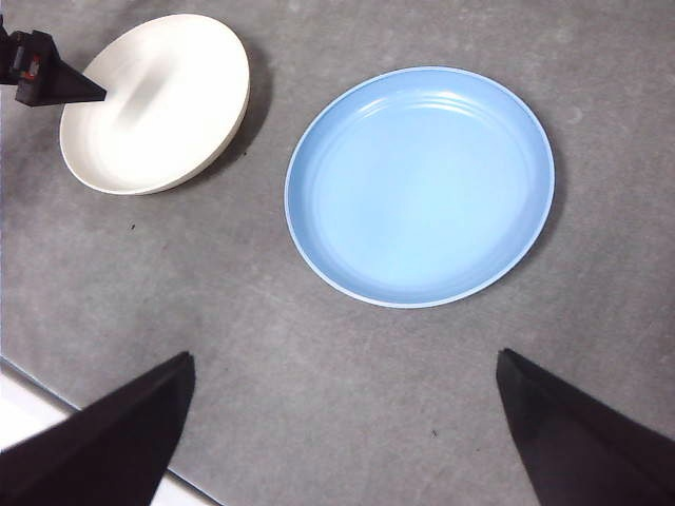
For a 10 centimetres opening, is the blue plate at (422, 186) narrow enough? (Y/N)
N
